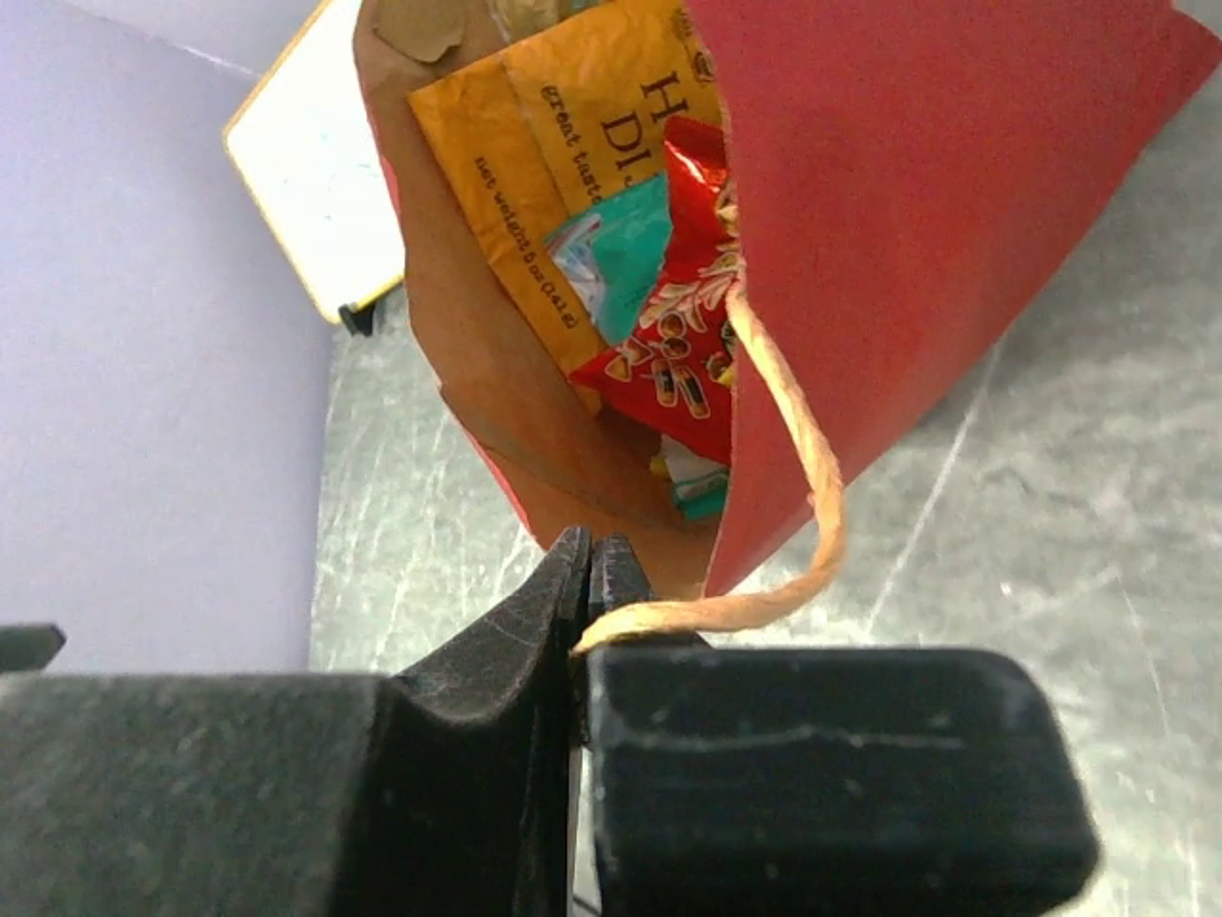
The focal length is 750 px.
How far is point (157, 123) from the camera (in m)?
0.749
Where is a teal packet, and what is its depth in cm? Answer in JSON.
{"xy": [611, 258], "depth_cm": 28.8}
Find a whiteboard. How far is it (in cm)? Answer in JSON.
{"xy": [316, 172], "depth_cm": 69.1}
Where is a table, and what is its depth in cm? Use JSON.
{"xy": [1070, 574], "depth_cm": 32.7}
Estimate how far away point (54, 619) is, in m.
0.694
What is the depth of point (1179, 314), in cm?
30.7
